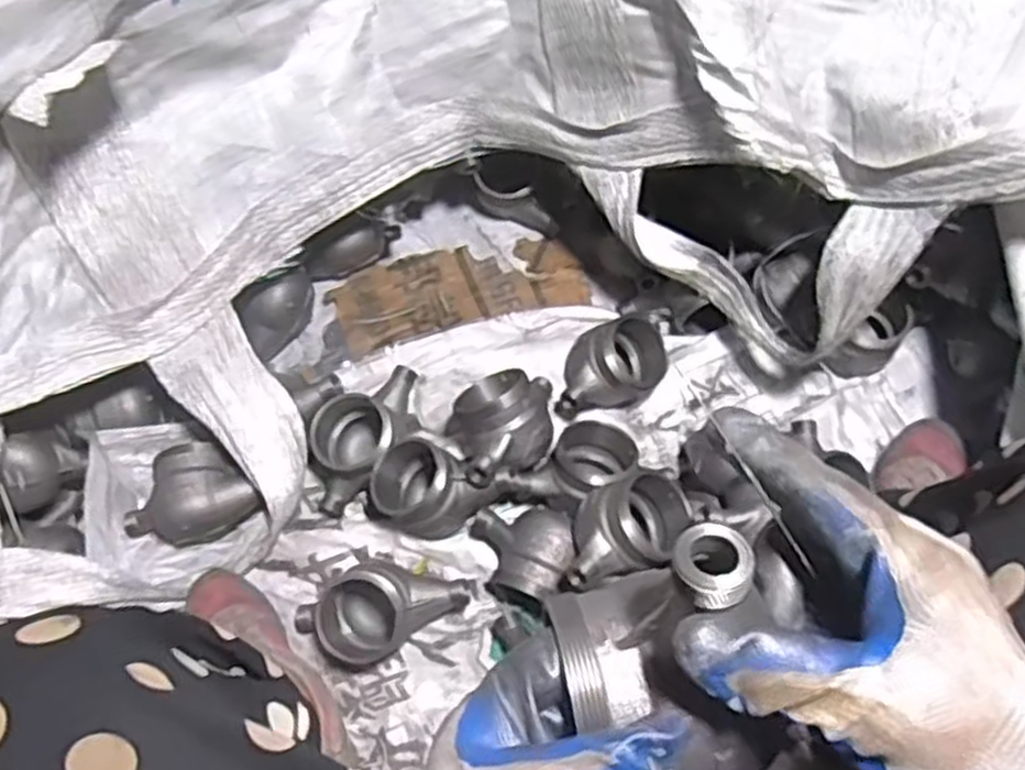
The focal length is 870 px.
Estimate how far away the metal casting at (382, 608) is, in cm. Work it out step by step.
Edges: (335, 664), (464, 581)
Actual size: about 14.1 cm
Size in pixels = sqrt((464 - 335)^2 + (664 - 581)^2) = 153 px
Distance = focal length * actual size / size in pixels = 870 * 14.1 / 153 = 80.2 cm
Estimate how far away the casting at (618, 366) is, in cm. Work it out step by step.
Edges: (564, 366), (667, 366)
Actual size: about 10.8 cm
Size in pixels = 667 - 564 = 103 px
Distance = focal length * actual size / size in pixels = 870 * 10.8 / 103 = 91.2 cm
